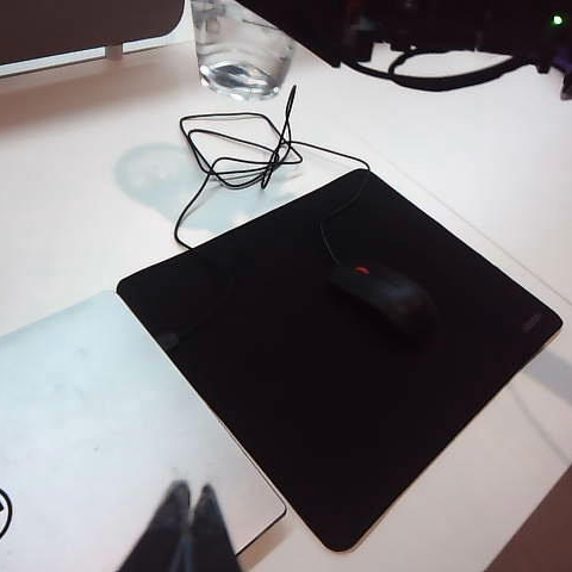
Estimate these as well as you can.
jaw alignment to the cup seen at 244,54	5 mm right and 39 mm up
the laptop seen at 30,453 horizontal side vs hand	left
the black mouse seen at 374,285 left or right of hand	right
the black mouse seen at 374,285 distance from lens	513 mm
